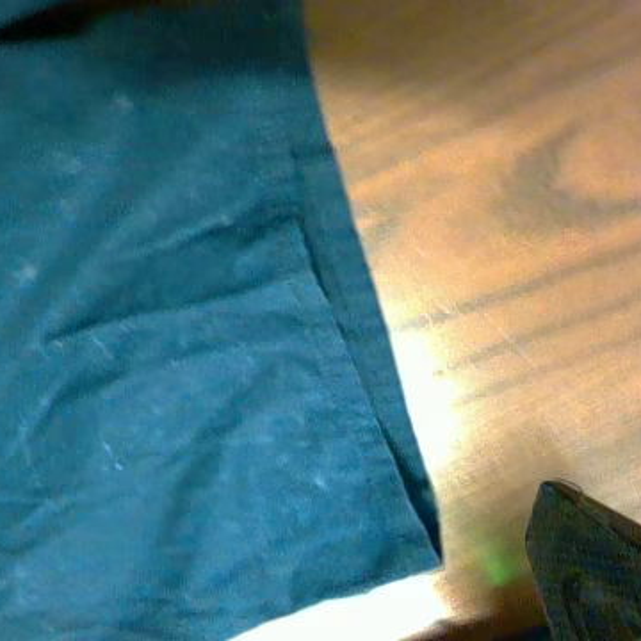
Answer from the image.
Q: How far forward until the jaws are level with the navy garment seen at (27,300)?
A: roughly 152 mm
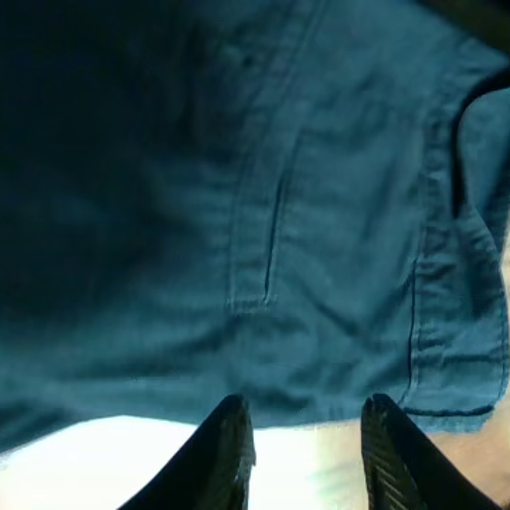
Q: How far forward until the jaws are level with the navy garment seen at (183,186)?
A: roughly 90 mm
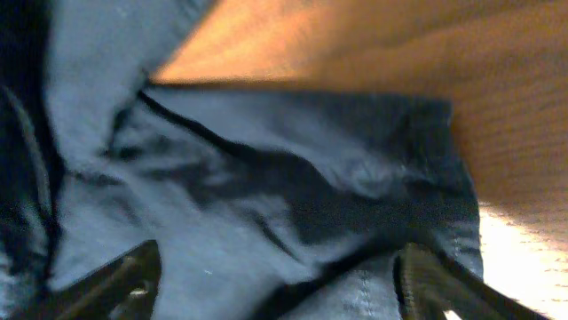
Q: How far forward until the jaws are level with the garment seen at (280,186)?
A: roughly 59 mm
